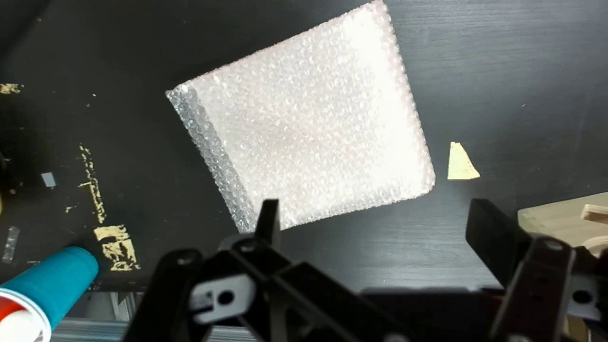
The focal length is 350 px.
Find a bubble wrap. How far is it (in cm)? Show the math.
Location: (298, 115)
Opposite edges: (214, 177), (410, 92)
Apparent size = √((410 - 214)² + (177 - 92)²) = 214 px
Physical size ≈ 26.5 cm
Depth = focal length · physical size / apparent size = 350 · 26.5 / 214 = 43.3 cm
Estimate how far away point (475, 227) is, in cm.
15.5
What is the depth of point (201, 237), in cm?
49.6
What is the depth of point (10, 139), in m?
0.463
